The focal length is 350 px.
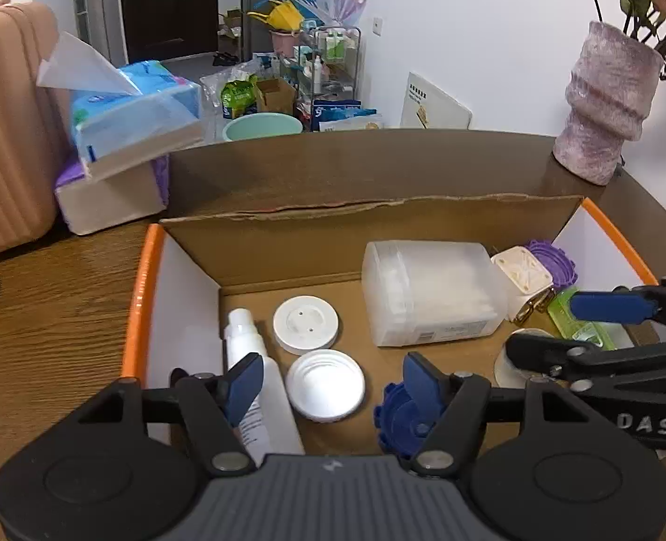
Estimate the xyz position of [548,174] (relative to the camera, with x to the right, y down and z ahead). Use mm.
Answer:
(291, -131, 398)

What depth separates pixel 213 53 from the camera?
338.0 centimetres

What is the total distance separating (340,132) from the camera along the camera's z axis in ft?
1.34

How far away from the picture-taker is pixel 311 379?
0.18 metres

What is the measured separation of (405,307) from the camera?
18.6 centimetres

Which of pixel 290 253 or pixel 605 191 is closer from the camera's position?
pixel 290 253

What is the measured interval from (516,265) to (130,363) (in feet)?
0.78

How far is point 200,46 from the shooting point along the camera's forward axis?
3.33 metres

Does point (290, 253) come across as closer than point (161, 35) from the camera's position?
Yes

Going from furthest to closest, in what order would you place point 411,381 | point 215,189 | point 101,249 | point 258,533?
point 215,189, point 101,249, point 411,381, point 258,533

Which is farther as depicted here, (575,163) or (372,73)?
(372,73)

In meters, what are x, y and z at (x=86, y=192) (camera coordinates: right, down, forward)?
(-0.206, -0.066, 0.235)

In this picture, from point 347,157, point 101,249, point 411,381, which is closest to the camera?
point 411,381

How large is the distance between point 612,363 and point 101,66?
324 millimetres

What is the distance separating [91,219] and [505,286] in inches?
13.28

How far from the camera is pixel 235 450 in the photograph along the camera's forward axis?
0.204 ft

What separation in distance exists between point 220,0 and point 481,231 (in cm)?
434.9

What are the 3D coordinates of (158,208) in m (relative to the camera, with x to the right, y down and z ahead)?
(-0.155, -0.056, 0.281)

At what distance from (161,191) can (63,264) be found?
11.2 centimetres

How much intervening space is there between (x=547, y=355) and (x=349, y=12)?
2041 millimetres

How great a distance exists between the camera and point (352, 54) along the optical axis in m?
1.55

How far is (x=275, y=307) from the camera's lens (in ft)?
0.74

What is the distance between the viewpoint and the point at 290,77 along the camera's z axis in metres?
1.89
